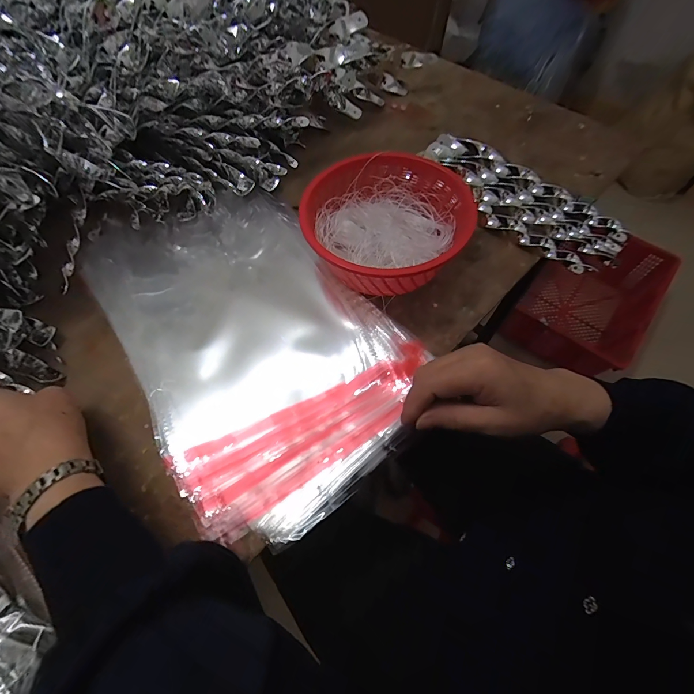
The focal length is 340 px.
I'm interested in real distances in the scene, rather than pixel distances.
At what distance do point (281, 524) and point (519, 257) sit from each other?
0.40 m

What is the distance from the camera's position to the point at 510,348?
1.14 m

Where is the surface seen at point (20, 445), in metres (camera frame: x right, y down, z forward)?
(-0.241, 0.073, 0.253)

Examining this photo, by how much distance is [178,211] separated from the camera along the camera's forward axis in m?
0.47

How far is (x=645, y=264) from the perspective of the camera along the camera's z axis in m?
1.15

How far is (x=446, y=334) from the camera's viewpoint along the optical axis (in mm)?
380

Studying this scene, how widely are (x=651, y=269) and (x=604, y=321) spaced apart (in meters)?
0.21

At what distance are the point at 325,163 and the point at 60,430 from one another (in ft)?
1.52

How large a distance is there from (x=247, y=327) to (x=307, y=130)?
360 millimetres

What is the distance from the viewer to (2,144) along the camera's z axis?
366mm

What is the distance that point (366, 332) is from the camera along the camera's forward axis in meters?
0.37

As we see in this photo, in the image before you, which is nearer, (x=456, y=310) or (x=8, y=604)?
(x=8, y=604)

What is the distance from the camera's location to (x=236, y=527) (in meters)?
0.29

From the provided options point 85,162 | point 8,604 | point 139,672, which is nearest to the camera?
point 139,672

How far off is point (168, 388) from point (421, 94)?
0.62m

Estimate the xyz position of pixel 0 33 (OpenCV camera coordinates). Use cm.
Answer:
(-38.5, -34.9, 38.2)

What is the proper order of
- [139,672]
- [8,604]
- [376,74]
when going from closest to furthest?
[139,672] → [8,604] → [376,74]

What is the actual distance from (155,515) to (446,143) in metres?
0.59

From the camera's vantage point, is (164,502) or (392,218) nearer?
(164,502)

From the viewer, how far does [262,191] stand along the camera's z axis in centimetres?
48.6

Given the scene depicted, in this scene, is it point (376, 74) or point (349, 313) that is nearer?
point (349, 313)

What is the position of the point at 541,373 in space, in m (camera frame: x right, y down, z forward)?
(0.153, 0.021, 0.269)

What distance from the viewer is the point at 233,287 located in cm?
41.1
